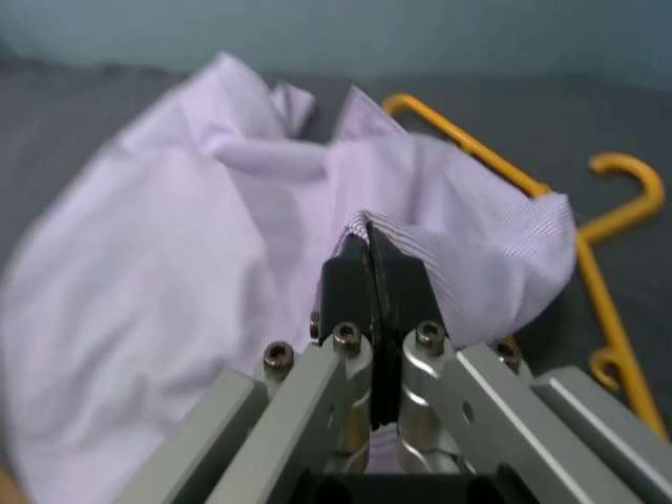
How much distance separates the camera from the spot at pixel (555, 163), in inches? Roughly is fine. approximately 14 in
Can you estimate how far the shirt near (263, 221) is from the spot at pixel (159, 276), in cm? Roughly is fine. approximately 10 cm
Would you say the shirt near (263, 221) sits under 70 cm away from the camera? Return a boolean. true
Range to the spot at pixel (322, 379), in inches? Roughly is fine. approximately 3 in
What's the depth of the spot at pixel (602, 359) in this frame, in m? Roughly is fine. approximately 0.25 m
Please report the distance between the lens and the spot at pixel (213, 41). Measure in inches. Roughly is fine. approximately 27 in
